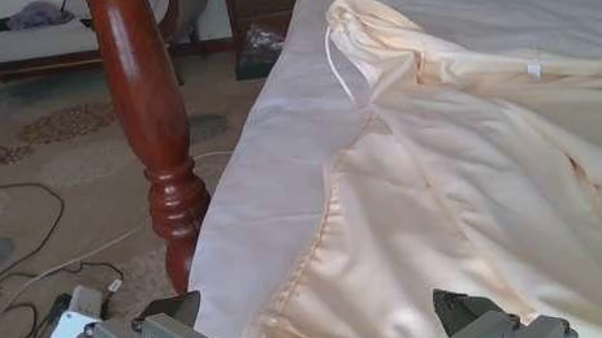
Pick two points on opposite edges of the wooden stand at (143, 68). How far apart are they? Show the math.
True size ≈ 8.8 cm
Opposite edges: (108, 79), (170, 60)
Apparent size = √((170 − 108)² + (79 − 60)²) = 65 px
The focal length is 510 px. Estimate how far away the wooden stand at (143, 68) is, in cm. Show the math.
Distance = focal length × true size / apparent size = 510 × 8.8 / 65 = 69.0 cm
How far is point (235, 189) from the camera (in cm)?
50.2
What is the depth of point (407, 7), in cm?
112.7
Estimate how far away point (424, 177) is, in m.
0.46
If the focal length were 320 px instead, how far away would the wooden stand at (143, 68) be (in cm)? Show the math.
Distance = focal length × true size / apparent size = 320 × 8.8 / 65 = 43.3 cm
